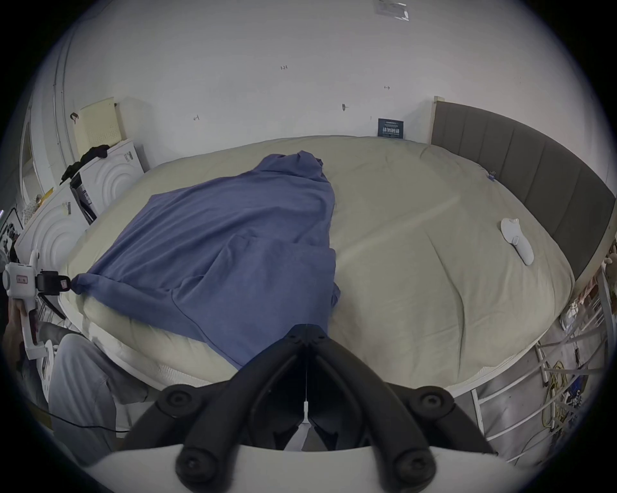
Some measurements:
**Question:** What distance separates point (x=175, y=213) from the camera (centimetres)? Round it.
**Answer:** 38 centimetres

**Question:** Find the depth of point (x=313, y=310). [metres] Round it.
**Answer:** 0.19 metres

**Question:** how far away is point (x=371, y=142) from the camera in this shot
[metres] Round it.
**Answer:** 0.78 metres

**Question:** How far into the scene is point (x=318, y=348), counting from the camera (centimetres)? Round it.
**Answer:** 8 centimetres

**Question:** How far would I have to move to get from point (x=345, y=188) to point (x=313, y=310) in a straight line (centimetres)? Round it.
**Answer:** 31 centimetres

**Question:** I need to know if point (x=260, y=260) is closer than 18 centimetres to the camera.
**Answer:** no

